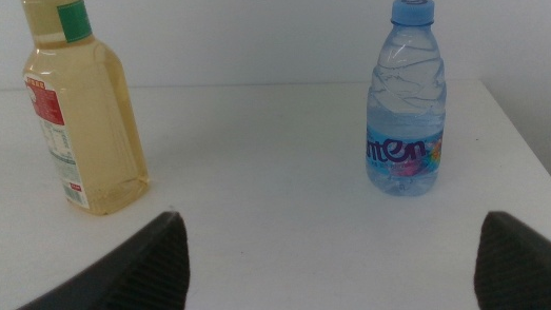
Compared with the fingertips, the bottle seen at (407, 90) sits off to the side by 6.9 centimeters to the right.
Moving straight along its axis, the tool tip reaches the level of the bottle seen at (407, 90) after 25.1 centimeters.
